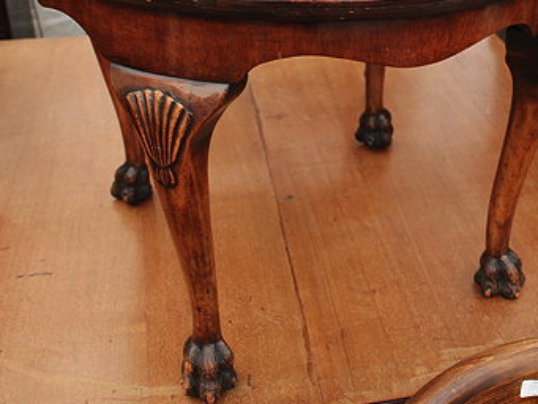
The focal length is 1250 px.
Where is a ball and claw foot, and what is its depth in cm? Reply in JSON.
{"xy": [207, 370], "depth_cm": 128.8}
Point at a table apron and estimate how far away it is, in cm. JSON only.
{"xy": [281, 40], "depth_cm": 115.7}
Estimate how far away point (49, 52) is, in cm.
212.1
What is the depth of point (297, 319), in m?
1.434
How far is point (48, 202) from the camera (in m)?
1.643
